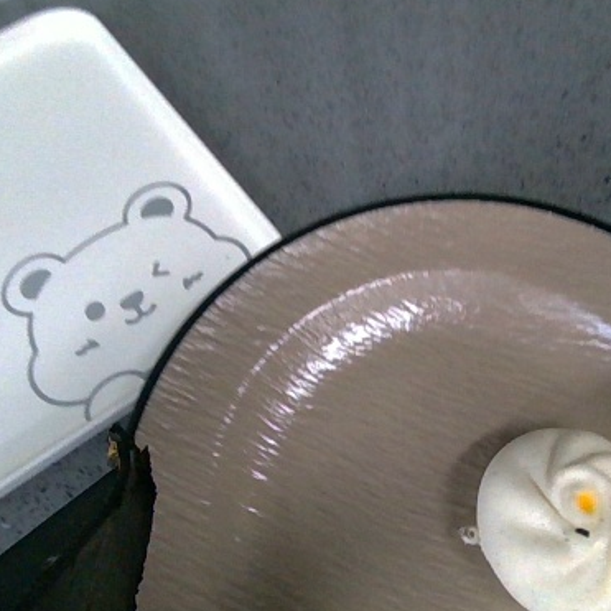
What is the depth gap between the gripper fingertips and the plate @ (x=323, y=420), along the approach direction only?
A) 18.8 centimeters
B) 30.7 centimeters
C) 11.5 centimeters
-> C
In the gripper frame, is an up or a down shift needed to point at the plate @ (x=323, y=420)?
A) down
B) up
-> A
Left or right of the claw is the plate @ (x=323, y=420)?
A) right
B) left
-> B
